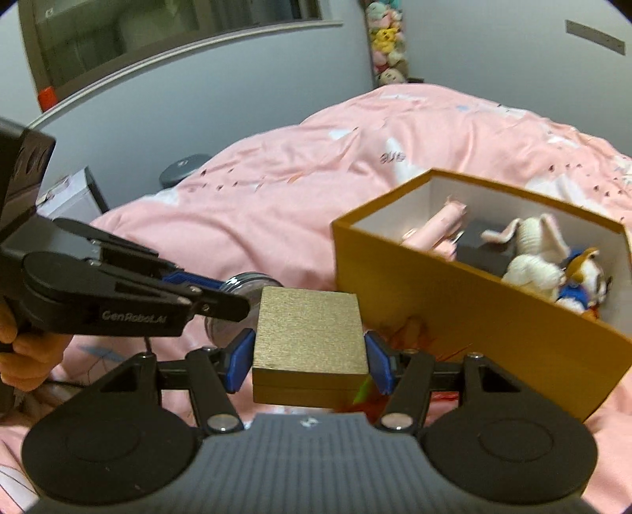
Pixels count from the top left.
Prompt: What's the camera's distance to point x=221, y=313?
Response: Its depth is about 16.7 cm.

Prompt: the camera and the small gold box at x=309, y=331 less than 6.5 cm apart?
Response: No.

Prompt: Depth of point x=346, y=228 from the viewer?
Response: It's 27.1 cm away.

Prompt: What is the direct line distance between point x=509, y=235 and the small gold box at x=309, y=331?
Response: I get 28.4 cm.

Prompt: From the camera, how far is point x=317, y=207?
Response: It's about 38.2 cm away.

